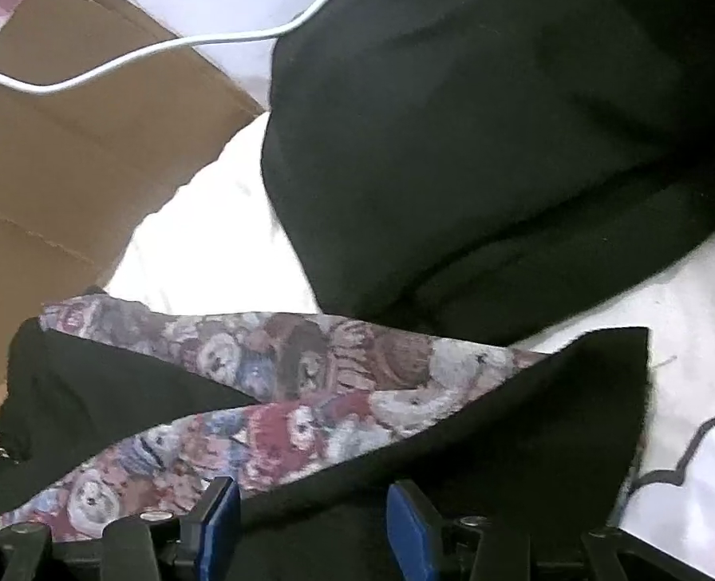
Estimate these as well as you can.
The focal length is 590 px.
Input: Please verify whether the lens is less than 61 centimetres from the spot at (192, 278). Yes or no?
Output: Yes
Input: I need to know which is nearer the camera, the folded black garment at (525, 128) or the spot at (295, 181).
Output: The folded black garment at (525, 128)
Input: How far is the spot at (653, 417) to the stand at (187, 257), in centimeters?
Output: No stand in view
